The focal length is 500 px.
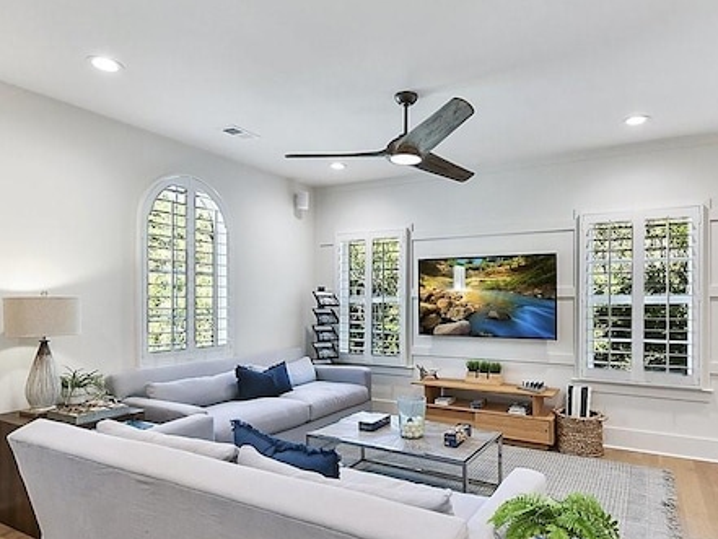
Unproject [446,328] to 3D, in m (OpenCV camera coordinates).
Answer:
(0.96, 0.64, 5.25)

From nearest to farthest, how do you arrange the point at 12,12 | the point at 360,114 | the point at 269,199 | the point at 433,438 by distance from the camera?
the point at 12,12, the point at 433,438, the point at 360,114, the point at 269,199

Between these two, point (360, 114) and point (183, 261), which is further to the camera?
point (183, 261)

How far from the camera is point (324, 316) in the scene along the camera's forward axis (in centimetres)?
595

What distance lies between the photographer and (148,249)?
14.5 ft

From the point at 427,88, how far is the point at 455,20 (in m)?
0.81

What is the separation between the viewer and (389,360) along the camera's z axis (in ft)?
18.5

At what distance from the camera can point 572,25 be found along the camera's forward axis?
2565 mm

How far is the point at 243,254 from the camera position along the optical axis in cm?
532

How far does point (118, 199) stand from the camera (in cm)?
424

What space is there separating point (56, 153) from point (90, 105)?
1.44 ft

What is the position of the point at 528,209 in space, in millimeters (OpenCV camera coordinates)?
(1727, -602, 4932)

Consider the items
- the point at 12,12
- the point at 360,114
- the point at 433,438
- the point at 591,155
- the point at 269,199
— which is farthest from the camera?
the point at 269,199

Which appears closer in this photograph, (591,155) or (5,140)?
(5,140)

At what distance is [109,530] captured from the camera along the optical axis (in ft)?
6.22

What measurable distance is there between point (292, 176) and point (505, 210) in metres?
2.47

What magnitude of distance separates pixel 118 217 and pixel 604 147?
168 inches

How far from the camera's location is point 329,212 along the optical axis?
20.5 feet

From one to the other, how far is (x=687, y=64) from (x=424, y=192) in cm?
297

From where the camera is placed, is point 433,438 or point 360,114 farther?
point 360,114

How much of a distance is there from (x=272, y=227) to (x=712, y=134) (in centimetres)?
434

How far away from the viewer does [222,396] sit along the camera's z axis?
4342 mm

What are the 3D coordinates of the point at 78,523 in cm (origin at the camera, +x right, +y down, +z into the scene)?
(-112, 103, 204)
